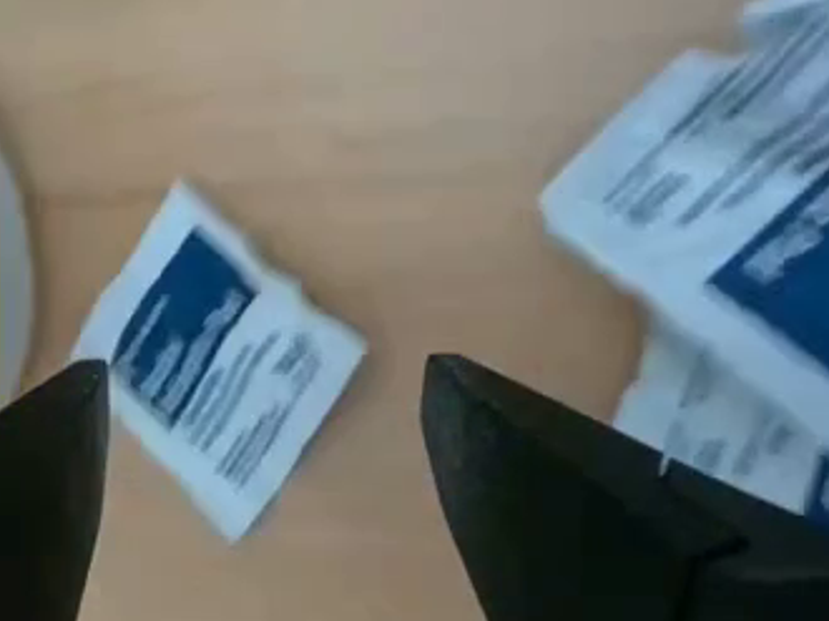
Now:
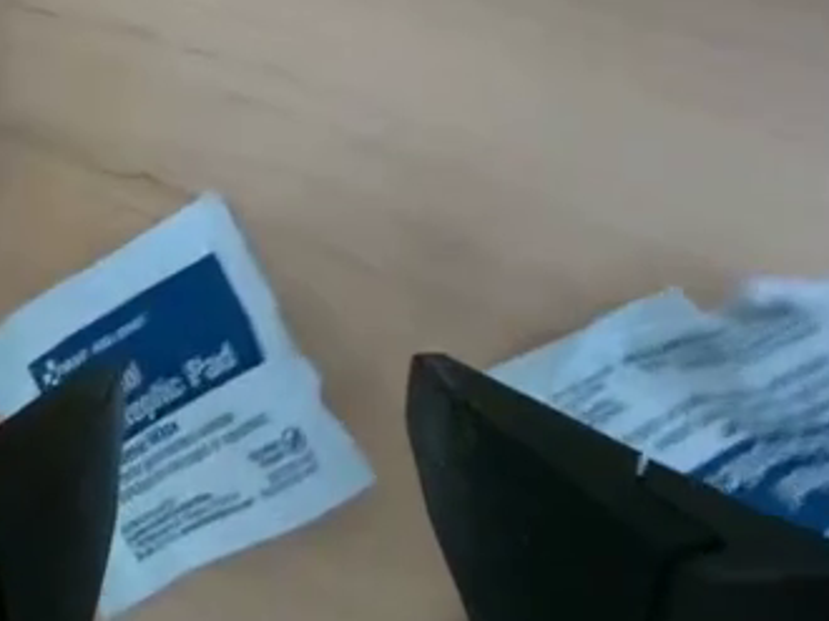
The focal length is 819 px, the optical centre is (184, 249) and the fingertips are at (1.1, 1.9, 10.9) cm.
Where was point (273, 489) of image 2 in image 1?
[300, 388]
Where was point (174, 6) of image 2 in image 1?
[113, 56]
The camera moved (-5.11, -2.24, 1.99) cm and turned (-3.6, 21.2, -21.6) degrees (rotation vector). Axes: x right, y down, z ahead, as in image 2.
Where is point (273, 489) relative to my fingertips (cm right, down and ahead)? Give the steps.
In image 1: (300, 388)
Lens distortion: small
Corrected for the turn = (300, 388) rotated by (3.6, -21.2, 21.6) degrees = (-51, 315)
Parallax in x = -51 - 273 = -324 px
Pixels from centre = -51 - 184 = -235 px
Depth = (focal length * move right - pixels from centre * move ahead) / parallax = (819 * (-5.11) - (-235) * 1.99) / (-324) = (-4185.09 - (-467.65)) / (-324) = -3717.44 / (-324) = 11.5 cm
Right of the camera = (x - centre x) * depth / focal length = (273 - 184) * 11.5 / 819 = 1.2 cm
Down from the camera = (y - centre y) * depth / focal length = (489 - 249) * 11.5 / 819 = 3.4 cm
From the fingertips = (right, down, depth) - fingertips = (1.2, 3.4, 11.5) - (1.1, 1.9, 10.9) = (0.1, 1.5, 0.6) cm
If I closed now, would that point be between the fingertips? maybe
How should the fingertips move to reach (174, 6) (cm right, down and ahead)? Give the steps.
In image 1: (113, 56)
Lens distortion: small
Corrected for the turn = (113, 56) rotated by (3.6, -21.2, 21.6) degrees = (-115, -94)
Parallax in x = -115 - 174 = -289 px
Pixels from centre = -115 - 184 = -299 px
Depth = (focal length * move right - pixels from centre * move ahead) / parallax = (819 * (-5.11) - (-299) * 1.99) / (-289) = (-4185.09 - (-595.01)) / (-289) = -3590.08 / (-289) = 12.4 cm
Right of the camera = (x - centre x) * depth / focal length = (174 - 184) * 12.4 / 819 = -0.2 cm
Down from the camera = (y - centre y) * depth / focal length = (6 - 249) * 12.4 / 819 = -3.7 cm
From the fingertips = (right, down, depth) - fingertips = (-0.2, -3.7, 12.4) - (1.1, 1.9, 10.9) = (-1.3, -5.6, 1.5) cm
If I closed now, would that point be between the fingertips? no
